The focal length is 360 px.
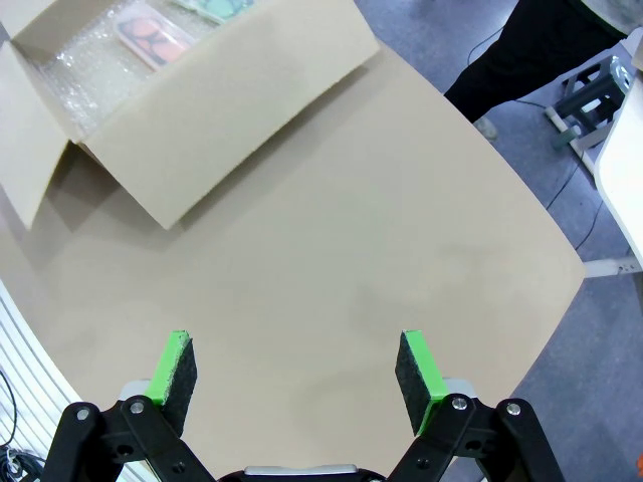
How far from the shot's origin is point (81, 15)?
0.335m

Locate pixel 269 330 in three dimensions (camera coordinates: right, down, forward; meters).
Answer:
(-0.056, 0.089, 0.381)

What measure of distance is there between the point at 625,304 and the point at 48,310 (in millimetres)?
2318

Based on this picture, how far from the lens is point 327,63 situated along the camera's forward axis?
370 millimetres

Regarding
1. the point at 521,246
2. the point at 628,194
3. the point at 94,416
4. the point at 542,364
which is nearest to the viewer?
the point at 94,416

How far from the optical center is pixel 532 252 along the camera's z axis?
43.6 centimetres

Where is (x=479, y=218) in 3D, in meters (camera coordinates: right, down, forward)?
(0.200, -0.038, 0.431)

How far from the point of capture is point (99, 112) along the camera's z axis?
0.369 meters

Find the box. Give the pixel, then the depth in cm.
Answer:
(202,100), 31.2 cm

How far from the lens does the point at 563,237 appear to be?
447 mm

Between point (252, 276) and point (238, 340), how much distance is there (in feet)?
0.234

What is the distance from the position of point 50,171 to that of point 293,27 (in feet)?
0.941

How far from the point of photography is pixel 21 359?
1.084 feet

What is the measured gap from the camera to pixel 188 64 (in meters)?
0.290

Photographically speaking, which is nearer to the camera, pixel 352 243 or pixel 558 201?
pixel 352 243

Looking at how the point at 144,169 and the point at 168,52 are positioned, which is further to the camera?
the point at 168,52

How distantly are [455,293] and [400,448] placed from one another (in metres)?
0.198

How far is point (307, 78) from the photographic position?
365 mm
